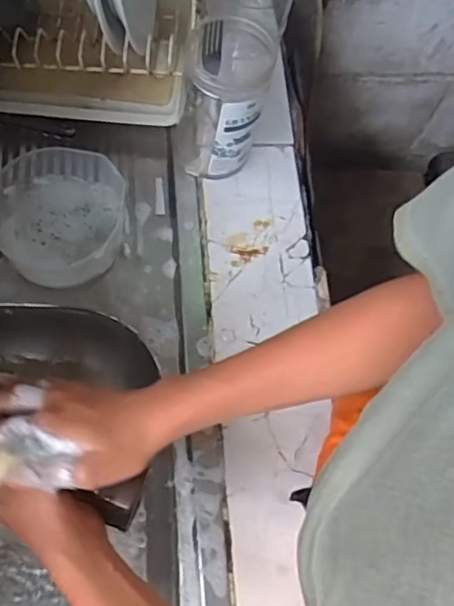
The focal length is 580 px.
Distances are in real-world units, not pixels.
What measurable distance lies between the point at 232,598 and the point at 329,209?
27.98 inches

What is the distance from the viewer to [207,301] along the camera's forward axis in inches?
25.38

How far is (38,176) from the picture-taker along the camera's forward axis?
653 mm

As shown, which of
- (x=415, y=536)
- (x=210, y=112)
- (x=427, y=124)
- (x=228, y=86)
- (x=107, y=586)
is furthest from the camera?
(x=427, y=124)

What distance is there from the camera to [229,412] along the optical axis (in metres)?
0.430

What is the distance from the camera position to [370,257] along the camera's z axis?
3.484ft

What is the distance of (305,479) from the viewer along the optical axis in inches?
23.70

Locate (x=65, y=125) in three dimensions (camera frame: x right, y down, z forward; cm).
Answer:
(-20.3, -22.2, 69.8)

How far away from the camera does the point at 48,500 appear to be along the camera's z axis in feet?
1.317

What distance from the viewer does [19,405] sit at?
43.0 cm

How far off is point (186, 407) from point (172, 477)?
0.649ft

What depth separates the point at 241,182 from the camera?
69.7cm

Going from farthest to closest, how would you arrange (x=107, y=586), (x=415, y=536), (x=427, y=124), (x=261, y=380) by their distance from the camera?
1. (x=427, y=124)
2. (x=261, y=380)
3. (x=107, y=586)
4. (x=415, y=536)

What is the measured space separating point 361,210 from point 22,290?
0.660 meters

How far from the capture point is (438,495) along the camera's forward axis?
23.9 centimetres

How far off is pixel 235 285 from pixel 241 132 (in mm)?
166

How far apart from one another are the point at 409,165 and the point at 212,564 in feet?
3.442

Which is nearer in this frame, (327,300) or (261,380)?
(261,380)

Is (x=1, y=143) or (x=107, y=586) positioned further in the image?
(x=1, y=143)

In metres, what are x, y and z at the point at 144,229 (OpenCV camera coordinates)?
(-0.099, -0.087, 0.672)

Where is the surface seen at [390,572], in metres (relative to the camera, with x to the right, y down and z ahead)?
(0.067, 0.113, 0.262)

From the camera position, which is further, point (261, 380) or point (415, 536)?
point (261, 380)

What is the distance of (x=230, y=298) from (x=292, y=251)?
96mm
